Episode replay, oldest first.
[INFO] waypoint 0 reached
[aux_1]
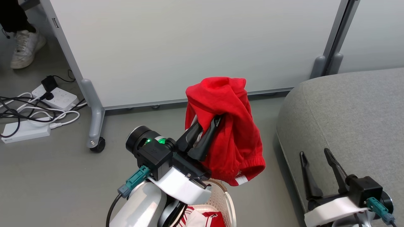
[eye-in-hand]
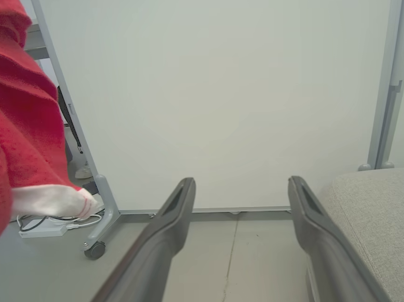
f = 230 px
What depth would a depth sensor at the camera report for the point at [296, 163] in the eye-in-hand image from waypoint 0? 29.1 in.
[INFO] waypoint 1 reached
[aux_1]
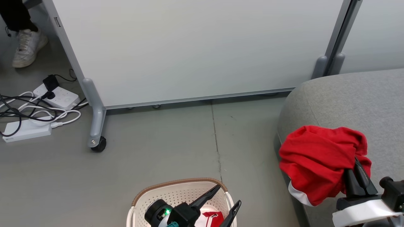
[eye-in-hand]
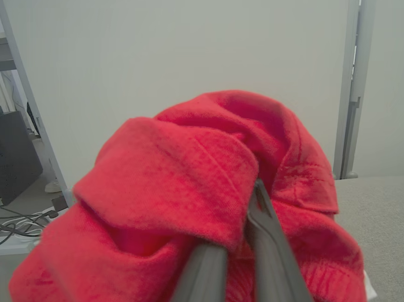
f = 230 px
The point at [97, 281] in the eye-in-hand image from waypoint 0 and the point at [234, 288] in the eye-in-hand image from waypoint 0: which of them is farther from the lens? The point at [97, 281] in the eye-in-hand image from waypoint 0.
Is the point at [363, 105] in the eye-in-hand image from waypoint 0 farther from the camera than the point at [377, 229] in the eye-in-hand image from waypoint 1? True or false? True.
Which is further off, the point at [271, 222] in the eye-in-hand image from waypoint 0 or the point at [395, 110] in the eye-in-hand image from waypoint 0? The point at [271, 222] in the eye-in-hand image from waypoint 0.
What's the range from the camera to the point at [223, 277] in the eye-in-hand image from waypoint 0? 26.6 in.
